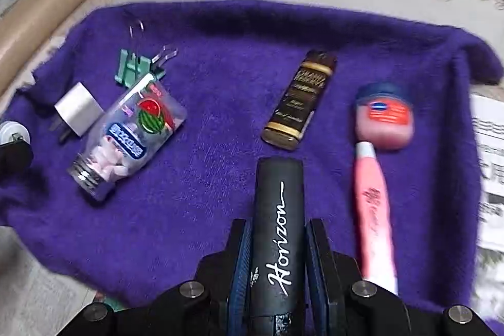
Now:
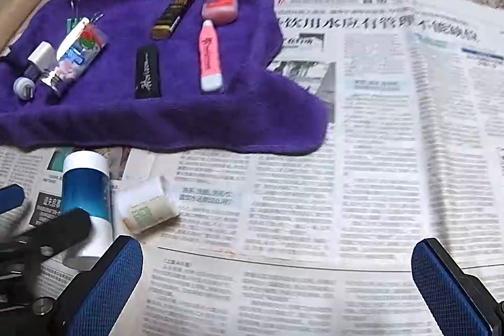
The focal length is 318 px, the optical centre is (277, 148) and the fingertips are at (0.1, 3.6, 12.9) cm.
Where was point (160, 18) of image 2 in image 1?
[281, 106]
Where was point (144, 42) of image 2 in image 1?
[249, 143]
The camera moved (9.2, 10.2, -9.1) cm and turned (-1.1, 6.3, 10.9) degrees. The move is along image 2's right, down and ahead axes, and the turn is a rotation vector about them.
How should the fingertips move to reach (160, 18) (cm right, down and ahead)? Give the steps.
Same point in image 1: (281, 106)
Lens distortion: too large to triangulate
Depth ≈ 28.1 cm
Right of the camera ≈ -11.6 cm
Down from the camera ≈ -12.9 cm
From the fingertips = (right, down, depth) - fingertips = (-11.6, -12.9, 28.1) - (0.1, 3.6, 12.9) = (-11.7, -16.5, 15.2) cm
Would the fingertips close on that exact spot? no
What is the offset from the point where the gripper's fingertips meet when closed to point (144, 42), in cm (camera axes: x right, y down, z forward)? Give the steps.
Same point in image 1: (249, 143)
Lens distortion: too large to triangulate
Depth ≈ 27.8 cm
Right of the camera ≈ -13.0 cm
Down from the camera ≈ -10.4 cm
From the fingertips = (right, down, depth) - fingertips = (-13.0, -10.4, 27.8) - (0.1, 3.6, 12.9) = (-13.1, -14.0, 14.9) cm
Would the fingertips close on that exact spot? no
